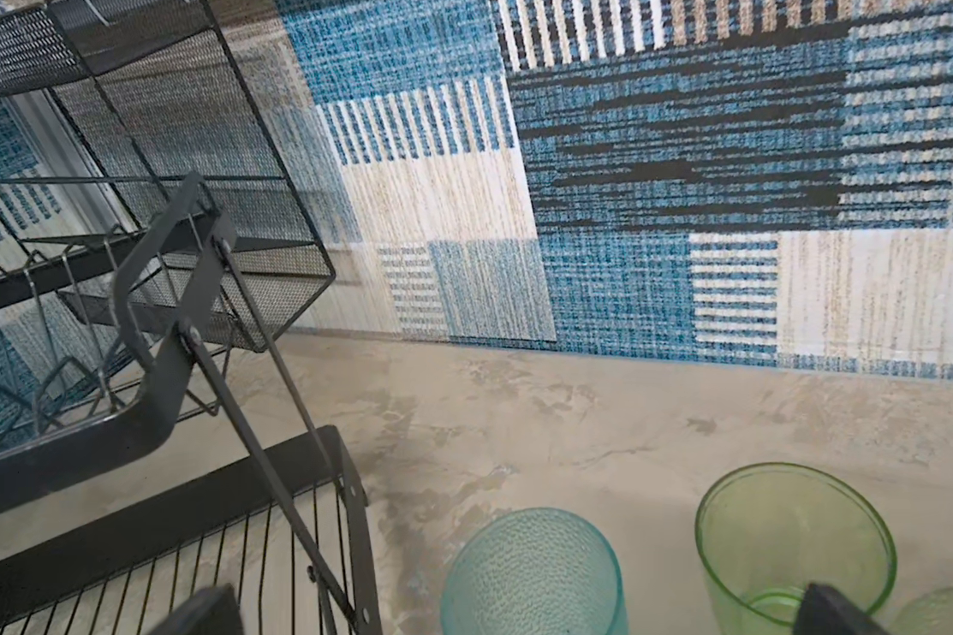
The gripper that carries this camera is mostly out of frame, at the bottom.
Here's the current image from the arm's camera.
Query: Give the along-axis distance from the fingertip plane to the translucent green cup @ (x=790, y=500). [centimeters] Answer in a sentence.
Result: Along the gripper's pointing direction, the translucent green cup @ (x=790, y=500) lies ahead of the fingertips by 16.2 centimetres.
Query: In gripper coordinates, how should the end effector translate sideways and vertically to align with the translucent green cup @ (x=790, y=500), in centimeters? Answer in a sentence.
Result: To center the translucent green cup @ (x=790, y=500) on the tool axis, the gripper moves 14.7 centimetres right and 13.9 centimetres down.
